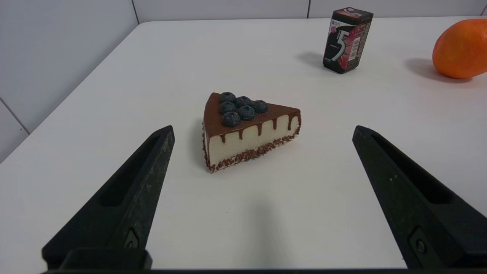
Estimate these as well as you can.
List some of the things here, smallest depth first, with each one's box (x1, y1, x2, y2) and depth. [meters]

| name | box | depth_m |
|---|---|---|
| chocolate blueberry cake slice | [203, 92, 301, 172] | 0.211 |
| orange fruit | [433, 19, 487, 78] | 0.312 |
| black gum box | [323, 7, 373, 74] | 0.316 |

